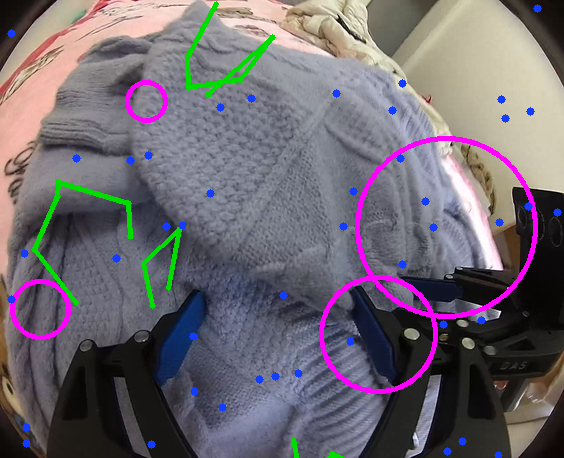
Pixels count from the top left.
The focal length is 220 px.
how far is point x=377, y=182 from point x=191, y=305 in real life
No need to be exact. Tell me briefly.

Around 0.12 m, point to point.

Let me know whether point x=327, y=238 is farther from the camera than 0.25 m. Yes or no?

no

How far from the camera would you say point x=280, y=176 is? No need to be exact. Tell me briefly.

Roughly 0.10 m.

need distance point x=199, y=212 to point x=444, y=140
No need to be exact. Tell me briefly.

Estimated: 0.44 m.

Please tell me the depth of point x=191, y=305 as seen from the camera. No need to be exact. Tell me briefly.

Its depth is about 0.08 m.

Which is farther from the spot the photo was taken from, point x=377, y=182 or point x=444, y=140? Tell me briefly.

Point x=444, y=140 is the more distant one.

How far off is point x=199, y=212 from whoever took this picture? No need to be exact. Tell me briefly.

Roughly 0.08 m from the viewpoint.

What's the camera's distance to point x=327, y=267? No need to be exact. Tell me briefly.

Point x=327, y=267 sits about 0.09 m away.

